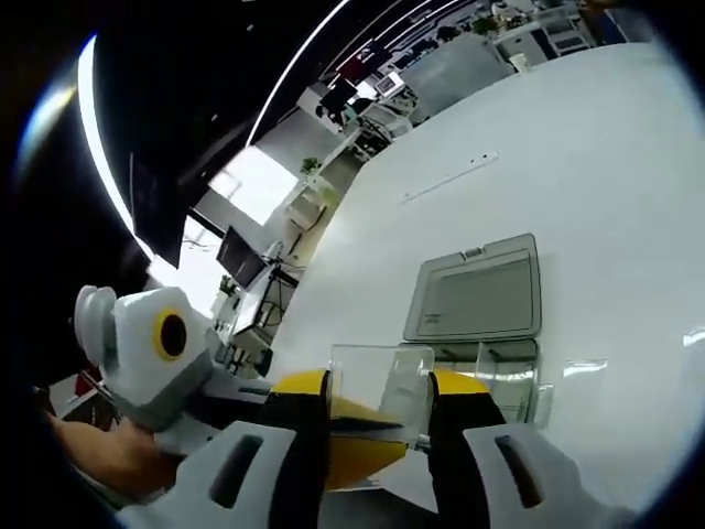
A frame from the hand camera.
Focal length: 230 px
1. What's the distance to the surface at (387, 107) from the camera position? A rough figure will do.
71 in
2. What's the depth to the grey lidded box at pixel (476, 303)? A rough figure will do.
10 in
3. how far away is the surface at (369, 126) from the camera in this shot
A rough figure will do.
143 in
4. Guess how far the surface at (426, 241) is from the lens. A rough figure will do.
16 in
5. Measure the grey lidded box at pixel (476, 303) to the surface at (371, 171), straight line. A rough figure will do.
37 in
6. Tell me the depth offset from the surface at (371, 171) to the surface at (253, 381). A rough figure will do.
-35 in
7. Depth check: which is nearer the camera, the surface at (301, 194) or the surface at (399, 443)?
the surface at (399, 443)
